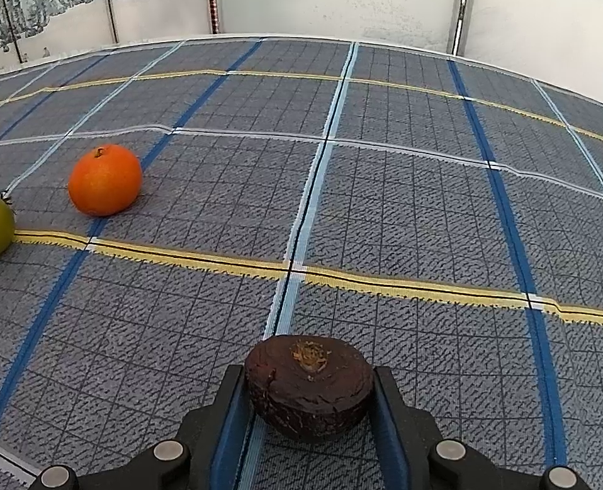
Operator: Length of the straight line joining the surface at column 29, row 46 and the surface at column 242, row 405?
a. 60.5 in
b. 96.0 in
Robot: a.
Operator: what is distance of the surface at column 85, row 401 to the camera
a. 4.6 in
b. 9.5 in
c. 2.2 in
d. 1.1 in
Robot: a.
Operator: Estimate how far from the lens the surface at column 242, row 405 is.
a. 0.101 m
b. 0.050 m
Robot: a.
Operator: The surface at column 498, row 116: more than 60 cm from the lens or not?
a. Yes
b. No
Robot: b.
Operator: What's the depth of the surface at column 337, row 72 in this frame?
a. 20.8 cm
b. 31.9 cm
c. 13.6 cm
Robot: b.
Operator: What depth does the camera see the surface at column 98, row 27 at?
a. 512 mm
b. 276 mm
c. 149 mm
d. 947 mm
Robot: d.
